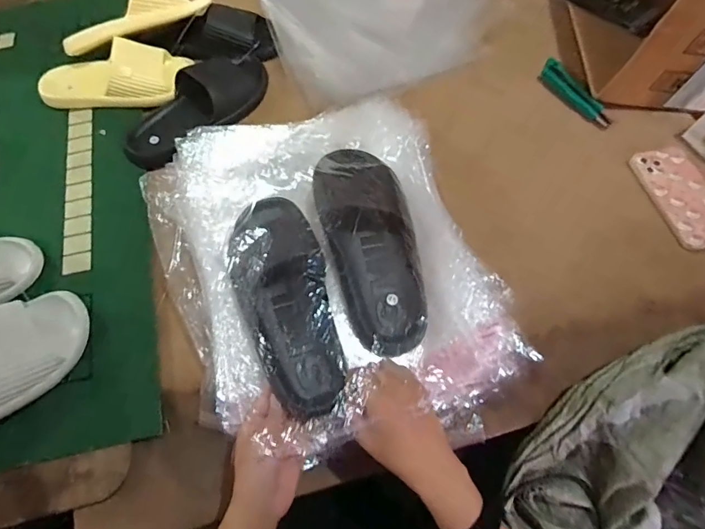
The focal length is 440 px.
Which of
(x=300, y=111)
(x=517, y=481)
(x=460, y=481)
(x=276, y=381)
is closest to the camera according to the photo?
(x=460, y=481)

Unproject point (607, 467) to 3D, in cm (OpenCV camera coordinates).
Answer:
(28.4, 22.8, 51.4)

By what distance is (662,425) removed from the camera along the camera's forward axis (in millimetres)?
496

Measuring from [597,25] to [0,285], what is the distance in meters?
0.98

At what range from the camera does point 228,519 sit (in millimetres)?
408

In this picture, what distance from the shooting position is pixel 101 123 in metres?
0.68

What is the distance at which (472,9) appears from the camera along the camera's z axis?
73.9 cm

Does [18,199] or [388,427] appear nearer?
[388,427]

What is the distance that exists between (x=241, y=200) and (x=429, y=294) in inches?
10.37

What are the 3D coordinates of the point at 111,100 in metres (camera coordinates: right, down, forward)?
(-0.388, -0.263, 0.683)

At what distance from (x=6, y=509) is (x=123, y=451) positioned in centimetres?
12.9

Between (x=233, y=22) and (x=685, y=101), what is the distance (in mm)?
705

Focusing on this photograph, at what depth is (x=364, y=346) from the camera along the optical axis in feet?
1.66

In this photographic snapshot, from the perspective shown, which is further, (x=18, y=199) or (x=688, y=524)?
(x=18, y=199)

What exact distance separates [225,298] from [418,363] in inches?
9.14

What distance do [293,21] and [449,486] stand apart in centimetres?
75.4

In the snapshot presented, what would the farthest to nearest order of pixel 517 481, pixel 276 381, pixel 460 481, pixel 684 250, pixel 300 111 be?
1. pixel 300 111
2. pixel 684 250
3. pixel 517 481
4. pixel 276 381
5. pixel 460 481

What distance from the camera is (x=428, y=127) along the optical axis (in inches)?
27.58

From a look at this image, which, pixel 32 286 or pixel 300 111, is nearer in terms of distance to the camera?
pixel 32 286

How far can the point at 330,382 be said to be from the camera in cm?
46.4

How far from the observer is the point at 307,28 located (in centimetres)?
76.7

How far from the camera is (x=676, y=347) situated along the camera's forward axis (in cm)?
52.2

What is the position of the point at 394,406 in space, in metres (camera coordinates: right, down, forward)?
(0.038, 0.134, 0.419)
